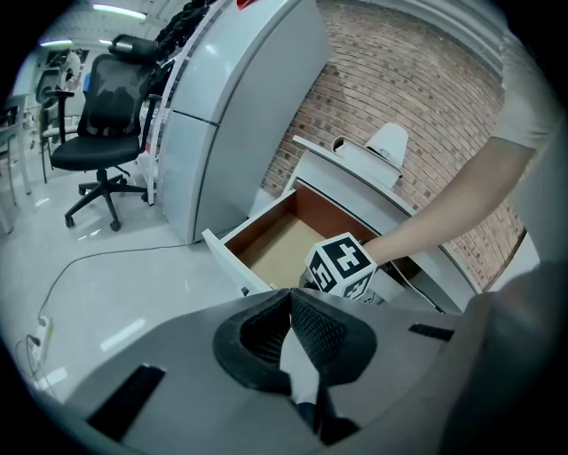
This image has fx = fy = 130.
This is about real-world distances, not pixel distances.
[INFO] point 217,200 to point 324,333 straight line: 79.2 centimeters
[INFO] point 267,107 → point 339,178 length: 57.3 centimeters
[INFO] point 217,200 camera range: 70.9 centimeters
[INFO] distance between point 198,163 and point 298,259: 54.0 centimeters
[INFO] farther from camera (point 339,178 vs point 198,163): Point 198,163
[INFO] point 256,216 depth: 30.4 centimeters
